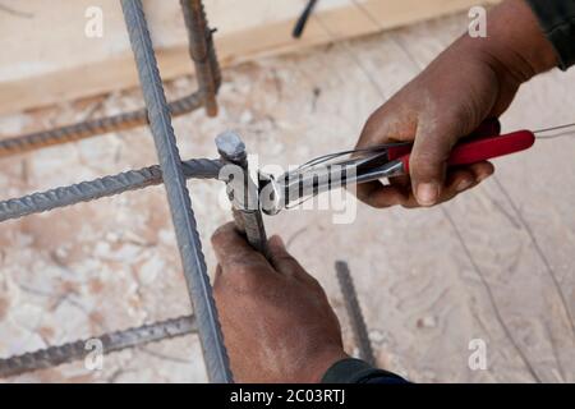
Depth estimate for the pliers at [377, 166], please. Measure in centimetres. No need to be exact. 90
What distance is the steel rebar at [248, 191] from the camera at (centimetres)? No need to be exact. 79
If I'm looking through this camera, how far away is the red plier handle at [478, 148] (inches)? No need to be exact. 36
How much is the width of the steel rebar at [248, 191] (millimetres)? 16
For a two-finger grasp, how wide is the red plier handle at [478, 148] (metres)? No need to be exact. 0.02
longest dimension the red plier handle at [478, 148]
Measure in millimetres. 115
